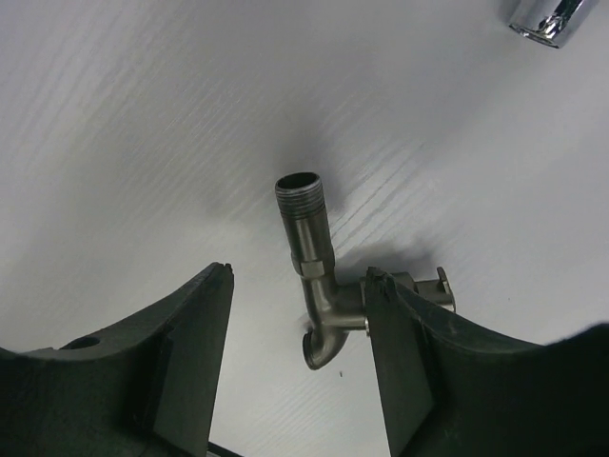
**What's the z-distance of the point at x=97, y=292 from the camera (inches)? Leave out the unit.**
7.4

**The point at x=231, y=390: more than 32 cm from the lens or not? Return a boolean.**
false

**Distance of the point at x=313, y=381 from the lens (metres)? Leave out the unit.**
0.227

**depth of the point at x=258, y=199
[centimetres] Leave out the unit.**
16.9

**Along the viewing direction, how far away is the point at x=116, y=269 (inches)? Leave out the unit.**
7.1

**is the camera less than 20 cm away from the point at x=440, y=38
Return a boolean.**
true

